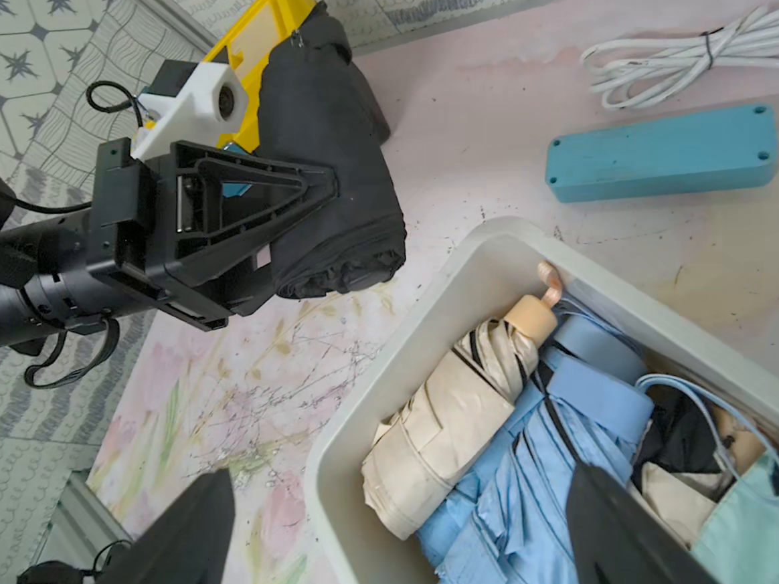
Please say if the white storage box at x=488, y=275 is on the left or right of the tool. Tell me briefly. Pretty sure it's right.
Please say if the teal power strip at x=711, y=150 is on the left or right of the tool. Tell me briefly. Pretty sure it's right.
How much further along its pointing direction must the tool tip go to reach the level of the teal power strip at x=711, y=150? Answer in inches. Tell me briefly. 10.4in or so.
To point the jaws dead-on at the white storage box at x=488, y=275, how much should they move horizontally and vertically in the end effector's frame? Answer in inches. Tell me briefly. Move 2.3in right and 2.6in down.
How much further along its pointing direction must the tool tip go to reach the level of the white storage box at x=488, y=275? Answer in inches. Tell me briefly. Approx. 7.6in.
